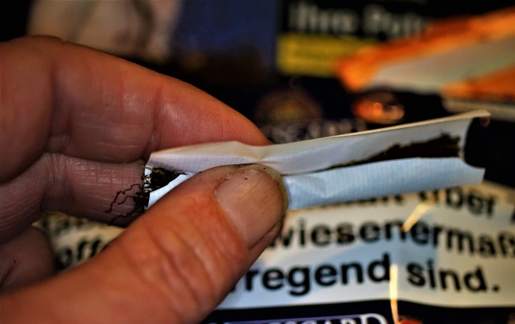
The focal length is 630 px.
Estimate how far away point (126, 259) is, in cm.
11.2
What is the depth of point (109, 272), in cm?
11.0
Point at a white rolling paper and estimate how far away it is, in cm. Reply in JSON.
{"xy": [333, 154], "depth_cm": 12.6}
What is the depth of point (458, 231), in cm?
15.1
